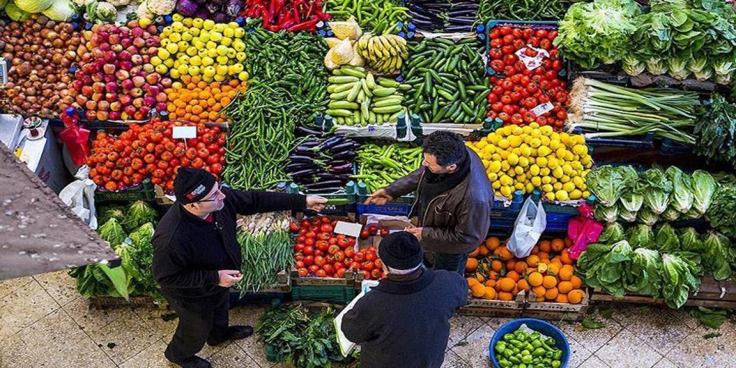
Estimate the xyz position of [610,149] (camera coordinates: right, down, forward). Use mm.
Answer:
(2310, -326, 6043)

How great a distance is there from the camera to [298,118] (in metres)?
5.75

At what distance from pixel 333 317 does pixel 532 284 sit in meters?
1.63

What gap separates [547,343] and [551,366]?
0.19 meters

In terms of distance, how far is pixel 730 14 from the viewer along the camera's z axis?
564 cm

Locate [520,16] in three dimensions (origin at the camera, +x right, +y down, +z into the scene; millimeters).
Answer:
(1553, -1706, 6477)

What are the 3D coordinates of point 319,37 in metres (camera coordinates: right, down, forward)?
(-0.48, -1.45, 6.30)

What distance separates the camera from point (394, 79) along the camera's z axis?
6.23m

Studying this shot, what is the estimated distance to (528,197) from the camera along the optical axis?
5191 millimetres

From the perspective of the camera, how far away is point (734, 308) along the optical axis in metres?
5.34

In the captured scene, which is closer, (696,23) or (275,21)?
(696,23)

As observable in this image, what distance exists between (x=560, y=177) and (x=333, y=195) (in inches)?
73.9

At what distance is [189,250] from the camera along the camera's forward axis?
12.8 feet

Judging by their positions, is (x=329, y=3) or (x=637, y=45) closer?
(x=637, y=45)

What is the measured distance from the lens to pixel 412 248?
10.4 ft

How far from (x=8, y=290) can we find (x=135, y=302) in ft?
3.98

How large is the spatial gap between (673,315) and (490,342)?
1.76m

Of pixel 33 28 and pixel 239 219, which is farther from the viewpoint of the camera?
pixel 33 28

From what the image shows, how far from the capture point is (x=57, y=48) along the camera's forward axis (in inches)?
251

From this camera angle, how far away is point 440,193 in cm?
430

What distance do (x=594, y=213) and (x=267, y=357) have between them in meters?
2.89
